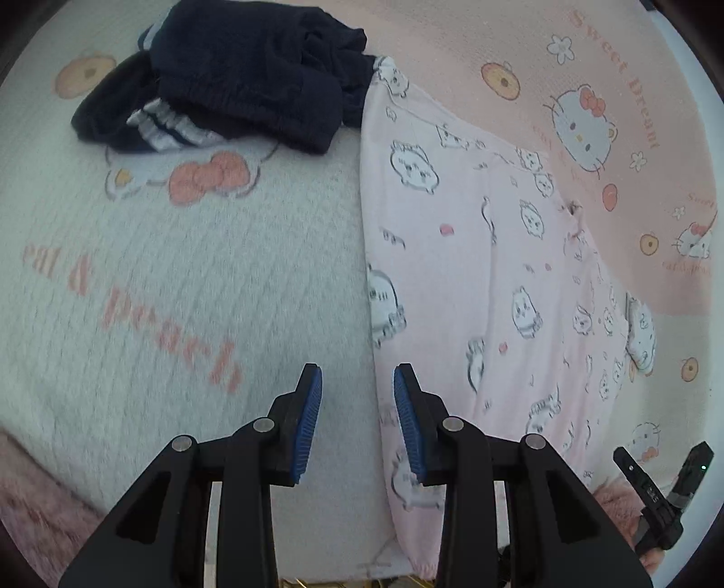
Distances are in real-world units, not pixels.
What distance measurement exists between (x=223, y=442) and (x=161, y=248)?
0.109 meters

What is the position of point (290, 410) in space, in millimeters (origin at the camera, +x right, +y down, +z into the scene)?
(-23, 37, 87)

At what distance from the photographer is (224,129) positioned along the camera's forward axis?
0.138m

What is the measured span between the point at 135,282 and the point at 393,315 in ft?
0.488

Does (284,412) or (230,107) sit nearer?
(284,412)

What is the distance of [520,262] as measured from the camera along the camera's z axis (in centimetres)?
22.4

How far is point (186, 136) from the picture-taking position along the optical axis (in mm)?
130

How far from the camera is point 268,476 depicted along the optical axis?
63 millimetres

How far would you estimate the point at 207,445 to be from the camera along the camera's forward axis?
0.069m

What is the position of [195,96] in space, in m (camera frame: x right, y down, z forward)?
(-0.100, -0.123, 0.114)

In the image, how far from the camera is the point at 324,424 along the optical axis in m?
0.139

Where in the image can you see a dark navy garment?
(235,77)

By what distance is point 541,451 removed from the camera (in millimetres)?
60

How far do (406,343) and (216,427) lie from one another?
117 mm

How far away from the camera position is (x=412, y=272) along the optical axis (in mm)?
175

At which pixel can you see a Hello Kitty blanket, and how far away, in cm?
[181,272], 12.4 cm

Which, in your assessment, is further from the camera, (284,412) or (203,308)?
(203,308)

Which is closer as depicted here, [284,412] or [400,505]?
[284,412]

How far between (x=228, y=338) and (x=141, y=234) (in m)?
0.079
